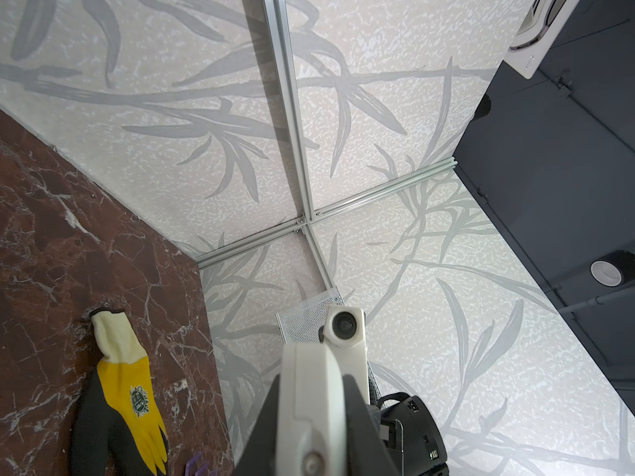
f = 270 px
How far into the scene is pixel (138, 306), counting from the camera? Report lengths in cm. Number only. 48.1
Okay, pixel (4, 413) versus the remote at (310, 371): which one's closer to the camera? remote at (310, 371)
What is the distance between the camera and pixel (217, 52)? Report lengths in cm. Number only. 42.9
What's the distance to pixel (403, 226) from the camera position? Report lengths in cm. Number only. 89.1
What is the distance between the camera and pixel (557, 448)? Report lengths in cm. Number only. 63.4
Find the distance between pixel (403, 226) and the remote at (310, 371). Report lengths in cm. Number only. 87.3
